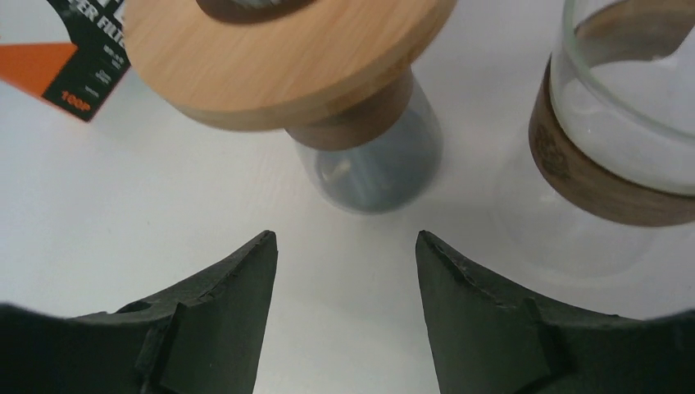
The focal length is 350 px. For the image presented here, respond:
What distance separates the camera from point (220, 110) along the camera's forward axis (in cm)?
9.4

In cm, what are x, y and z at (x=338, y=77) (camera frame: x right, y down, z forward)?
(-0.3, -3.0, 8.8)

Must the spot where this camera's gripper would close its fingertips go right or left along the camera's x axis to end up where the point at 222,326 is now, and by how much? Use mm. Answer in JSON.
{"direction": "left", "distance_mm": 29}

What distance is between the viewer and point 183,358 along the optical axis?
64mm

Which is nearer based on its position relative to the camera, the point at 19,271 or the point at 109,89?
the point at 19,271

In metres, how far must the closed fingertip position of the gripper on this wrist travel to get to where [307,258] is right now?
0.084

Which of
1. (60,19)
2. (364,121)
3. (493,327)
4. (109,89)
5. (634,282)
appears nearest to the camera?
(493,327)

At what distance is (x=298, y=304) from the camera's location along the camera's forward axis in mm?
217

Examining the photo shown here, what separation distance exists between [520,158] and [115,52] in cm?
36.1

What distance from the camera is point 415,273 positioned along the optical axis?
0.204 metres

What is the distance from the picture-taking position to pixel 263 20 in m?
0.102

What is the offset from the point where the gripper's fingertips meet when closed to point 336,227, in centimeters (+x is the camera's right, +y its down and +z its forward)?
(-0.7, 0.3, 7.8)

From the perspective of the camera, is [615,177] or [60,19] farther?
[60,19]

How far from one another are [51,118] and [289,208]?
0.298 meters

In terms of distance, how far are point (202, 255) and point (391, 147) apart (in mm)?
152

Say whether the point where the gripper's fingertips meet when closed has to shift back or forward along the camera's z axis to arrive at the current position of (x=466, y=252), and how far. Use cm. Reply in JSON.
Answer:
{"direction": "forward", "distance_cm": 5.1}

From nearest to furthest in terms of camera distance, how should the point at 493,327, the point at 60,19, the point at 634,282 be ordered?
the point at 493,327 < the point at 634,282 < the point at 60,19

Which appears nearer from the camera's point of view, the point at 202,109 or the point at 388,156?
the point at 202,109

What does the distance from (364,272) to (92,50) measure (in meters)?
0.312

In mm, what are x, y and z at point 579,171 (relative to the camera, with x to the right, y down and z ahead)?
(69, -8, 106)

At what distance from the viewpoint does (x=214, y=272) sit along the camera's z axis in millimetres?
97

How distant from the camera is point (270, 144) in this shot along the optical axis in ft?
0.871

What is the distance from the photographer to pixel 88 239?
28.4 centimetres

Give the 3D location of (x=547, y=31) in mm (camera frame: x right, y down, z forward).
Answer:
(132, -111, 234)

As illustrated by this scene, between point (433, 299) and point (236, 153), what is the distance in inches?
8.01

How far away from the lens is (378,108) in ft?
0.456

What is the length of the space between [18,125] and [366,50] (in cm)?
44.9
